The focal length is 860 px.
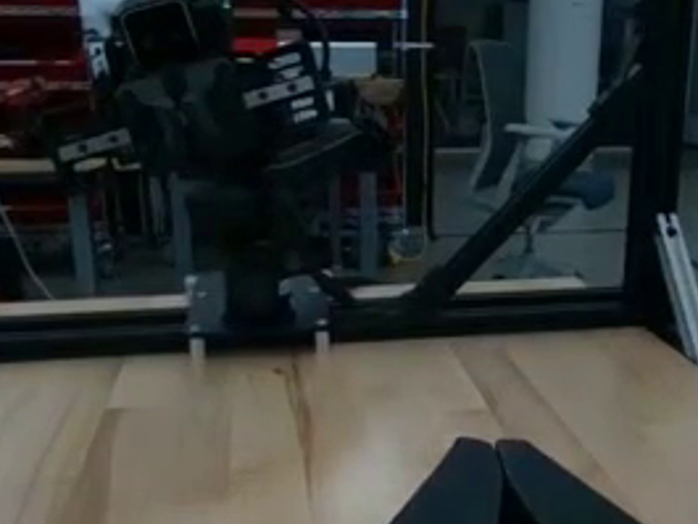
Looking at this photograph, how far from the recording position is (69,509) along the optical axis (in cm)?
51.1

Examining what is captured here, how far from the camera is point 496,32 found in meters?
4.876

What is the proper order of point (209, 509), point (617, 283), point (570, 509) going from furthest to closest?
1. point (617, 283)
2. point (209, 509)
3. point (570, 509)

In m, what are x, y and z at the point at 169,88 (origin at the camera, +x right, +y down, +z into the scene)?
(-0.119, -0.116, 0.606)

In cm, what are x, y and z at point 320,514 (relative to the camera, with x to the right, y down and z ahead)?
(-1.7, 14.9, 49.5)

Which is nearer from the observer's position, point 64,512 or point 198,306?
point 64,512

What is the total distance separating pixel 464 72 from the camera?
492.5 cm

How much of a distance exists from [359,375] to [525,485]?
0.639 m

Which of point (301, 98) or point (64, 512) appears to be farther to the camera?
point (301, 98)

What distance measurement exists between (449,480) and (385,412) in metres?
0.559

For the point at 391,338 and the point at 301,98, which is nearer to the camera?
the point at 301,98

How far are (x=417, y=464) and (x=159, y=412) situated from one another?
8.46 inches

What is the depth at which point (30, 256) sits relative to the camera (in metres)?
3.552

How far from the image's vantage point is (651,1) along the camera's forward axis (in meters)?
0.765

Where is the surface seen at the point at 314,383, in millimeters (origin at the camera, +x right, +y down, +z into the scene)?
(-27, 102, 710)

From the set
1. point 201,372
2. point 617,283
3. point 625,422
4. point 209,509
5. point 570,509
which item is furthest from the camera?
point 617,283

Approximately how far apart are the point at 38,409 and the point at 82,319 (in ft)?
0.617

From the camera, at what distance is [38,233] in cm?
357.8

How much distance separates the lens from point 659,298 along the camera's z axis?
2.703 ft

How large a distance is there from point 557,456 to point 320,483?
0.161 metres

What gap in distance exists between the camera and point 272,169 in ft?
2.349

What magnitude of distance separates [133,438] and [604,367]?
1.295 ft

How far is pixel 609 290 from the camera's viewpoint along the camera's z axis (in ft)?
2.899
